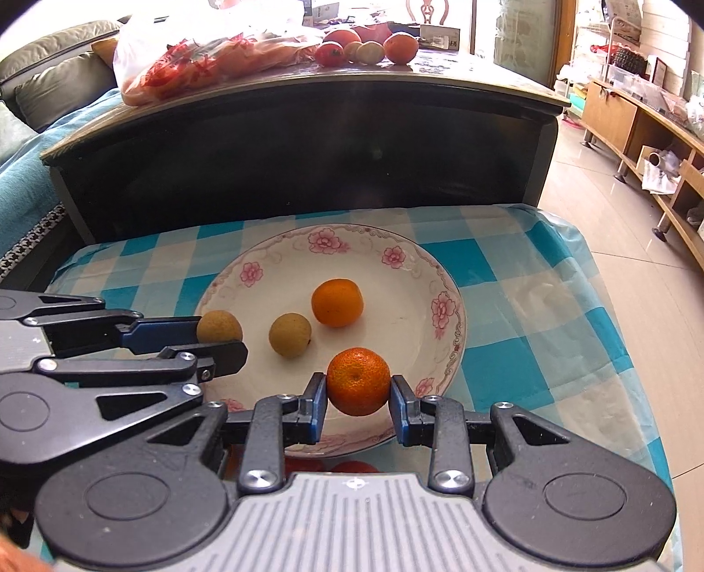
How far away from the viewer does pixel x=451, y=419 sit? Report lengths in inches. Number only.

3.3

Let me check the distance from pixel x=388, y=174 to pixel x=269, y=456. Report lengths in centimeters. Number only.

27.5

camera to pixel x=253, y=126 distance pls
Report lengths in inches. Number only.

9.8

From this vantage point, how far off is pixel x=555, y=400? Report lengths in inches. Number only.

6.9

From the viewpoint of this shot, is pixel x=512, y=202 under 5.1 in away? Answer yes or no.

no

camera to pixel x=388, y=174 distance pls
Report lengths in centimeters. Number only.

28.6

